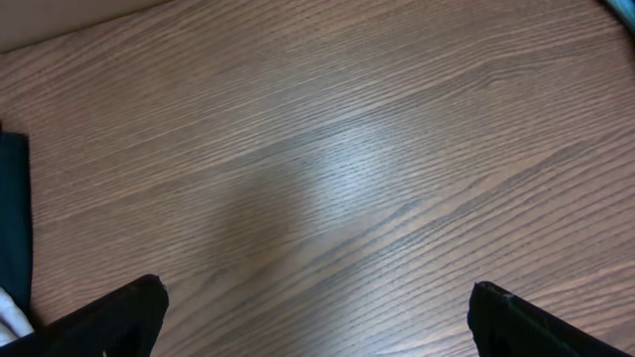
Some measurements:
Prompt: Distance of the spot at (x=502, y=73) from the lens (inches)?
Response: 12 inches

Prompt: How far back from the lens is the spot at (x=241, y=213) (inches)?
Response: 12 inches

Prompt: How far off is the spot at (x=84, y=127) from whoever took this picture (inches)?
Response: 12 inches

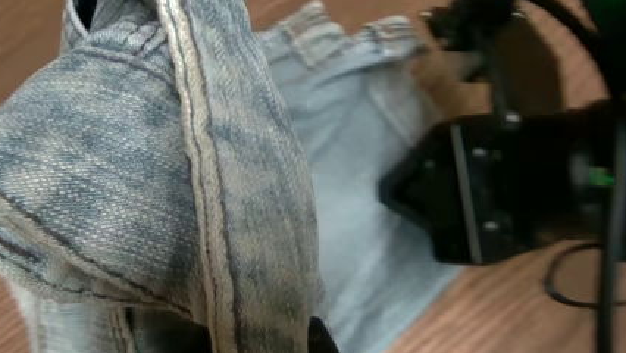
Prompt: Distance of the spot at (x=166, y=83) from the lens (inches)?
Response: 4 inches

Prompt: How far back from the lens is the spot at (x=353, y=294) (inches)?
Response: 12 inches

Prompt: How far off is the spot at (x=551, y=259) from whoever took this picture (inches)?
Response: 13 inches

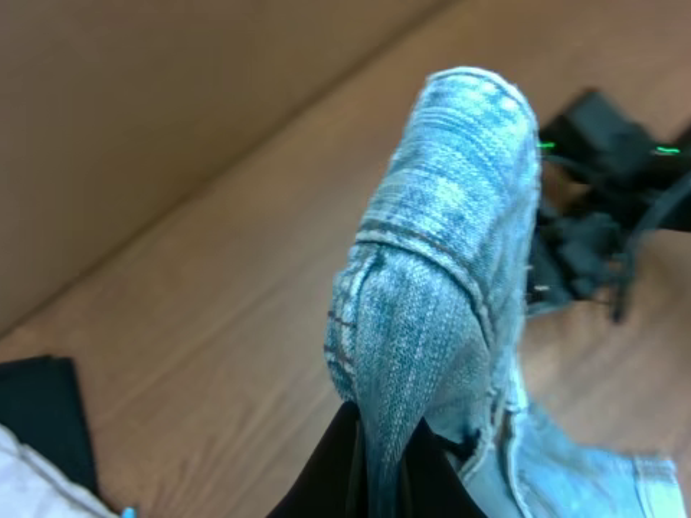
Prompt: Distance of the spot at (x=320, y=337) from the lens (inches)?
Response: 20 inches

Prompt: How far back from the lens is the spot at (x=199, y=294) (inches)?
Response: 22 inches

Prompt: How far off is the spot at (x=192, y=110) from whoever took this picture (inches)?
Response: 19 inches

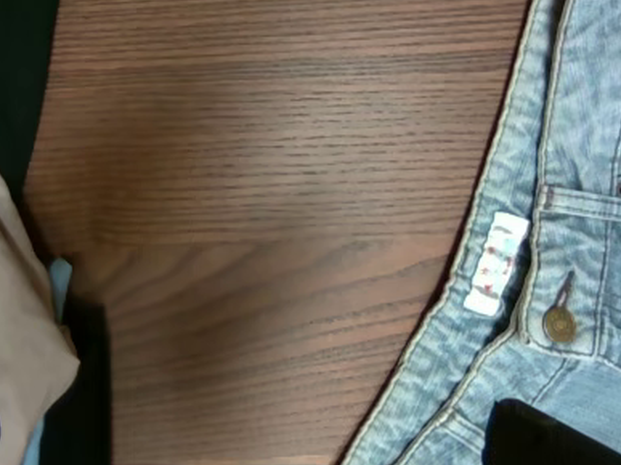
Prompt: Distance of the spot at (x=599, y=279) from the lens (inches)?
Response: 11 inches

Prompt: How far back from the lens is the spot at (x=316, y=380) (inches)?
Response: 11 inches

Prompt: How far off is the spot at (x=531, y=63) from whoever took this picture (inches)?
Response: 11 inches

